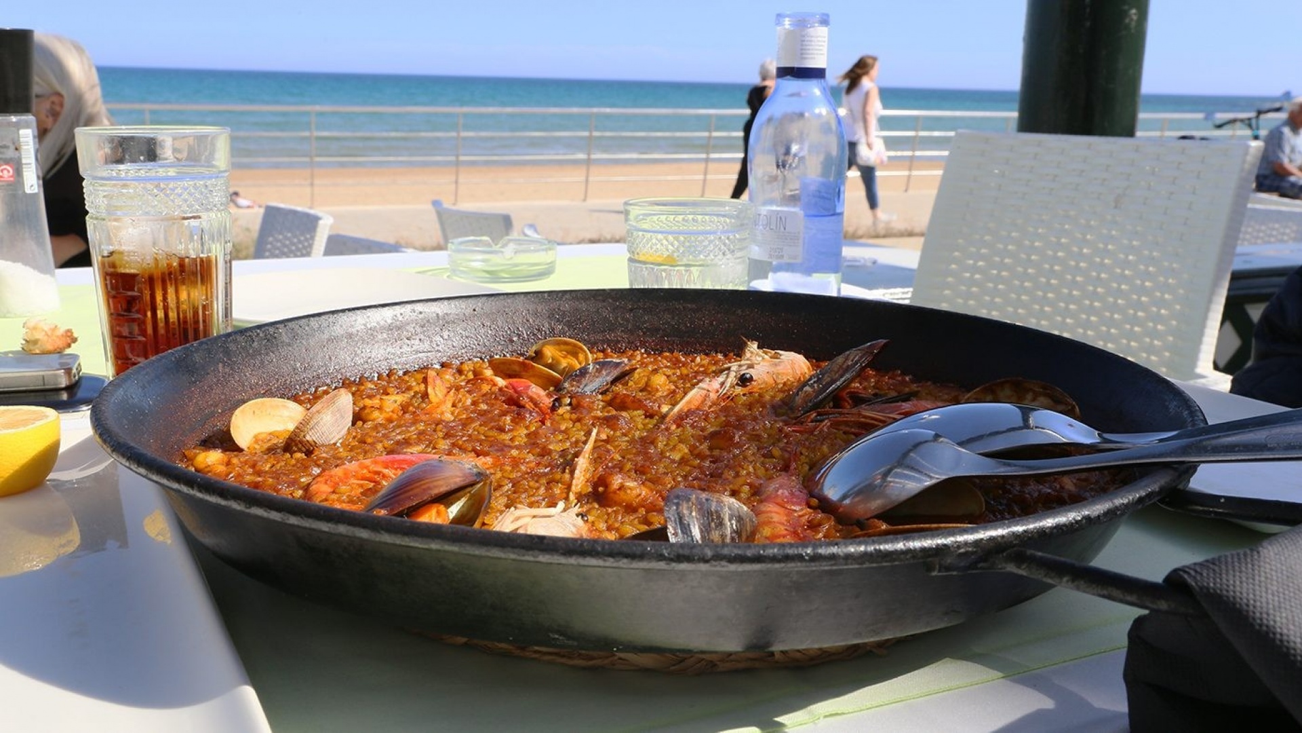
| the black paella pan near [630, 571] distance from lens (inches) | 19 |
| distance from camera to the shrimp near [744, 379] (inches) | 30 |
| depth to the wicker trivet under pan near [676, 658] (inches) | 21 |
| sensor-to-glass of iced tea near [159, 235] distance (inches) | 34 |
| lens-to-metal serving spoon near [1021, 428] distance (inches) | 23 |
